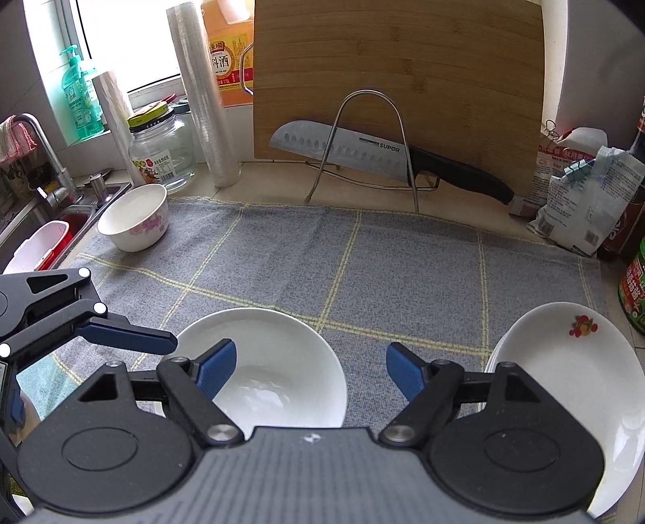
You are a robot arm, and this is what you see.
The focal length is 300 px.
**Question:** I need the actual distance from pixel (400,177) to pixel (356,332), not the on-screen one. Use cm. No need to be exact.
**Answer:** 19 centimeters

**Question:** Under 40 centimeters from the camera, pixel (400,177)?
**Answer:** yes

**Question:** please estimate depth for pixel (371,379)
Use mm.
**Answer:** 221 millimeters

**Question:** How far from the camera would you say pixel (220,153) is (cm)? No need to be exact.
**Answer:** 41 centimeters

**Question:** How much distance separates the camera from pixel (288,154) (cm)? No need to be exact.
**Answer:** 36 centimeters

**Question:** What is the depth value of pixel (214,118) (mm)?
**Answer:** 364 millimeters

